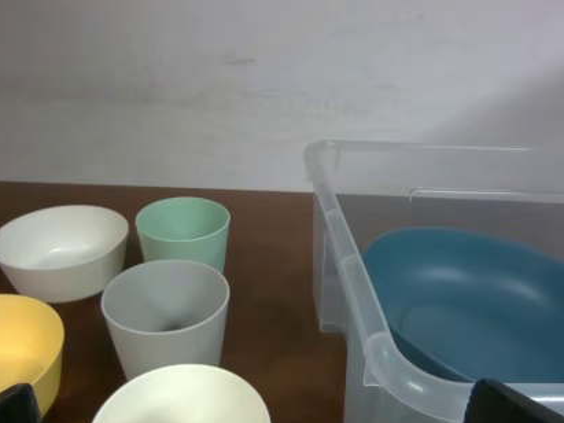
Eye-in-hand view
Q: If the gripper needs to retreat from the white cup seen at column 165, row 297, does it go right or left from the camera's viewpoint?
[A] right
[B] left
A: [A] right
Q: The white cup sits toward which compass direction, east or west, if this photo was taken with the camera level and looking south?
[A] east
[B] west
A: [A] east
